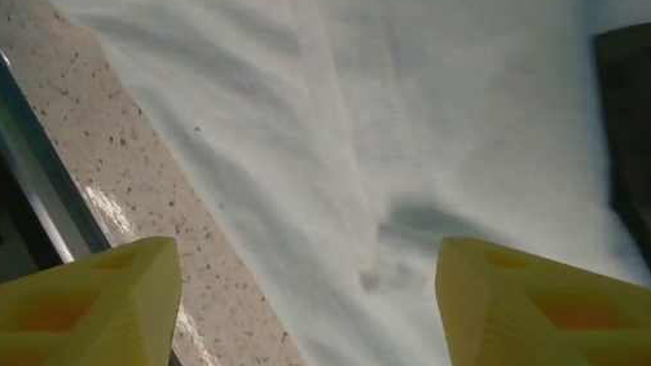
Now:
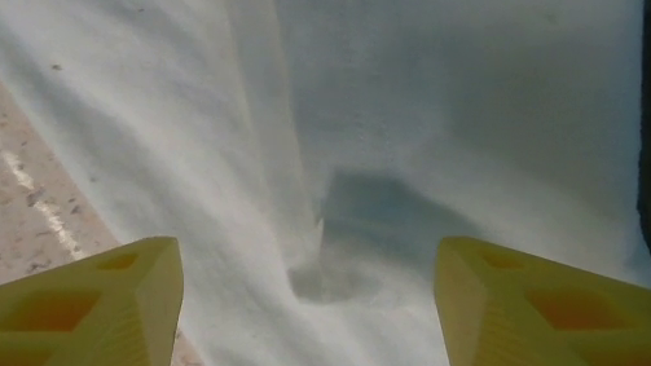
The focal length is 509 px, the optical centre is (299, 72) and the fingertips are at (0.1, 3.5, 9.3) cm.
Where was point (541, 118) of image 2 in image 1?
[532, 143]
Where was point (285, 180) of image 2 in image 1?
[352, 202]
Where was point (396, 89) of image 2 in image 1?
[426, 131]
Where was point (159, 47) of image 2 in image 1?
[264, 110]
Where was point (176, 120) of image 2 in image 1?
[277, 162]
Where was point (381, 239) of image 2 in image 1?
[420, 240]
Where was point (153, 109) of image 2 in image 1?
[261, 154]
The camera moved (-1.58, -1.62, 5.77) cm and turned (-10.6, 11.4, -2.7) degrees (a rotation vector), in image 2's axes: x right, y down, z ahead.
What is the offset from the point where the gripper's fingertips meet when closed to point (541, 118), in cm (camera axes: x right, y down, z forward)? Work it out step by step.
Match in image 1: (532, 143)
Lens distortion: small
Corrected for the turn = (532, 143) rotated by (10.6, -11.4, 2.7) degrees = (415, 54)
Parallax in x = 415 - 541 = -126 px
Pixels from centre = 415 - 299 = 116 px
Depth = (focal length * move right - pixels from centre * move ahead) / parallax = (509 * (-1.58) - 116 * 5.77) / (-126) = (-804.22 - 669.32) / (-126) = -1473.54 / (-126) = 11.7 cm
Right of the camera = (x - centre x) * depth / focal length = (541 - 299) * 11.7 / 509 = 5.6 cm
Down from the camera = (y - centre y) * depth / focal length = (118 - 72) * 11.7 / 509 = 1.1 cm
From the fingertips = (right, down, depth) - fingertips = (5.6, 1.1, 11.7) - (0.1, 3.5, 9.3) = (5.5, -2.4, 2.4) cm
If I closed now, would that point be between the fingertips? no
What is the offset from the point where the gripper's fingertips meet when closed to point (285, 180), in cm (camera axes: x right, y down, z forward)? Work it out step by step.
Match in image 1: (352, 202)
Lens distortion: small
Corrected for the turn = (352, 202) rotated by (10.6, -11.4, 2.7) degrees = (246, 105)
Parallax in y = 105 - 180 = -75 px
Pixels from centre = 105 - 72 = 33 px
Depth = (focal length * move down - pixels from centre * move ahead) / parallax = (509 * (-1.62) - 33 * 5.77) / (-75) = (-824.58 - 190.41) / (-75) = -1014.99 / (-75) = 13.5 cm
Right of the camera = (x - centre x) * depth / focal length = (285 - 299) * 13.5 / 509 = -0.4 cm
Down from the camera = (y - centre y) * depth / focal length = (180 - 72) * 13.5 / 509 = 2.9 cm
From the fingertips = (right, down, depth) - fingertips = (-0.4, 2.9, 13.5) - (0.1, 3.5, 9.3) = (-0.5, -0.6, 4.2) cm
If I closed now, would that point be between the fingertips? no
